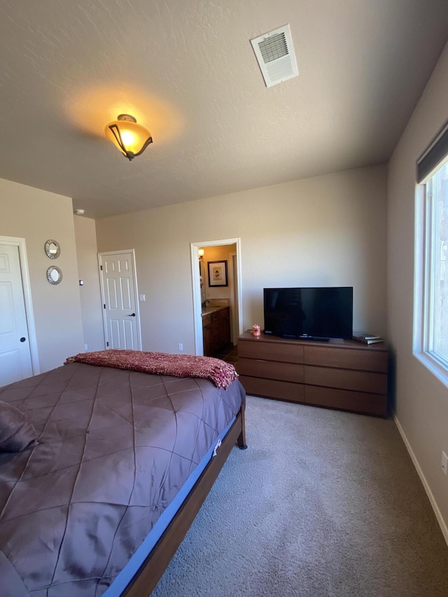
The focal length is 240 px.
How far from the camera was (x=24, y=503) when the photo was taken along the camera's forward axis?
0.79 meters

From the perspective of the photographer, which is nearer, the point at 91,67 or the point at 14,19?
the point at 14,19

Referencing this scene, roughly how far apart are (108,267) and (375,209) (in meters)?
4.48

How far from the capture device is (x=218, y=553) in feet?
4.35

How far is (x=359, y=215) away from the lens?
2967mm

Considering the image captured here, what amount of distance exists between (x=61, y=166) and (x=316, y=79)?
2.58 metres

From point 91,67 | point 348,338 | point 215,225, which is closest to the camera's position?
point 91,67

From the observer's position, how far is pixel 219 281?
574cm

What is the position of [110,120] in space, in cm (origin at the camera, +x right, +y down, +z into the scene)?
(-90, -140, 192)

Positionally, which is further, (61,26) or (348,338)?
(348,338)

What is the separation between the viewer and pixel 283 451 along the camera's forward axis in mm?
2094

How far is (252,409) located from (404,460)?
1.40 metres

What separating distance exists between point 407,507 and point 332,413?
1.11 meters

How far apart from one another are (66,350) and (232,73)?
3891 mm

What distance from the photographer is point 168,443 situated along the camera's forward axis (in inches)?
45.8

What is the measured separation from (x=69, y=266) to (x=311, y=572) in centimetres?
415

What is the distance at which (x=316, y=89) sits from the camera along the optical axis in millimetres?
1700

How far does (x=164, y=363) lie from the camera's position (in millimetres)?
1984

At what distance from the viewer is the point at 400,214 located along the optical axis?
89.2 inches

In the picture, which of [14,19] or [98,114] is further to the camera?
[98,114]

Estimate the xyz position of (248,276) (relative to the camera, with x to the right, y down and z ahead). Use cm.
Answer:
(36, -32, 361)

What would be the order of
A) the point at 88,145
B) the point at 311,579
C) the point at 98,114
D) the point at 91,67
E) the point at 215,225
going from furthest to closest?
the point at 215,225 → the point at 88,145 → the point at 98,114 → the point at 91,67 → the point at 311,579

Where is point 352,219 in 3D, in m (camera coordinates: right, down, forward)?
(1.59, -0.98, 3.00)
